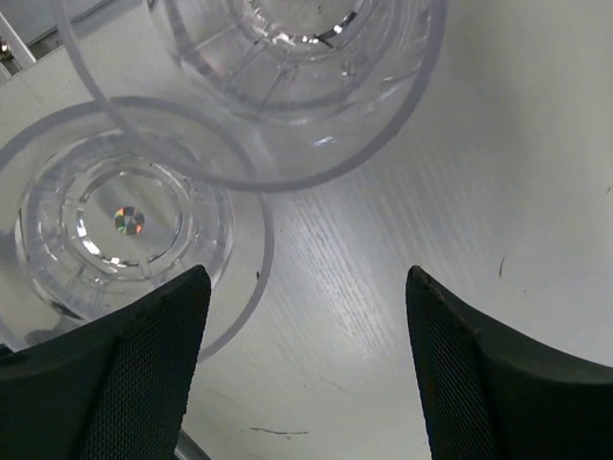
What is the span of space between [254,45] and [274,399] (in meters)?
0.22

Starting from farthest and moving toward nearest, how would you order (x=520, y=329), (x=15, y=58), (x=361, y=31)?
(x=520, y=329) > (x=15, y=58) > (x=361, y=31)

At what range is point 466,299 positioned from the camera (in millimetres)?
234

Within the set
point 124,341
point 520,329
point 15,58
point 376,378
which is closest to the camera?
point 124,341

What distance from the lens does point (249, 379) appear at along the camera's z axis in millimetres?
296

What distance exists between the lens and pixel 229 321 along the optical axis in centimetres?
27.0

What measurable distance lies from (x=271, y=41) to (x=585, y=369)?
158 mm

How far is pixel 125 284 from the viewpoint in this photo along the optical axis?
0.860 feet

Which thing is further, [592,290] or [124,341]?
[592,290]

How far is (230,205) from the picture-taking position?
22.6 centimetres

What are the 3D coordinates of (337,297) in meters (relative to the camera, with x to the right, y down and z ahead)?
(0.017, 0.036, 0.247)

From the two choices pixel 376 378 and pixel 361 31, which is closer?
pixel 361 31

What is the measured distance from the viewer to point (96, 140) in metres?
0.22

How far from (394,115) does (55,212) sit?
0.18 metres

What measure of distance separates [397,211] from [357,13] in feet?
0.29

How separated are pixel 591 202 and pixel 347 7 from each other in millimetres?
132

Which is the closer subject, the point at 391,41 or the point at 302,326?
the point at 391,41

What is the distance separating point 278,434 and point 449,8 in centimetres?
28.3

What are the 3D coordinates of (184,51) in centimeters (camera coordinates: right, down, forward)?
(-5.0, -7.3, 18.9)

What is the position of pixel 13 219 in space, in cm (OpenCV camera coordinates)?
(-15.6, -0.5, 25.0)

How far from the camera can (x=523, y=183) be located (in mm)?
196

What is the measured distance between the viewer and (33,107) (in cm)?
21.4

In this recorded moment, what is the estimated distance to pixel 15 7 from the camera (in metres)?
0.20
